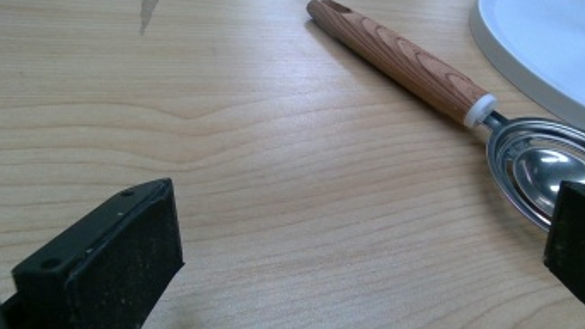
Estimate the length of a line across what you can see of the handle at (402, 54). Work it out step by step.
Actual size ≈ 1.8 cm
Edges: (388, 74), (410, 43)
Size in the image = √((410 − 388)² + (74 − 43)²) = 38 px
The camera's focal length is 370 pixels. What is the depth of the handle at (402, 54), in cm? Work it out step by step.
Depth = focal length × actual size ÷ size in the image = 370 × 1.8 ÷ 38 = 17.5 cm
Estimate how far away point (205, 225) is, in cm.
12.6
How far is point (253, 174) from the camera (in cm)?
14.3
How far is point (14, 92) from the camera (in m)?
0.150
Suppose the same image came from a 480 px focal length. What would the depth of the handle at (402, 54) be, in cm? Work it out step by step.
Depth = focal length × actual size ÷ size in the image = 480 × 1.8 ÷ 38 = 22.7 cm
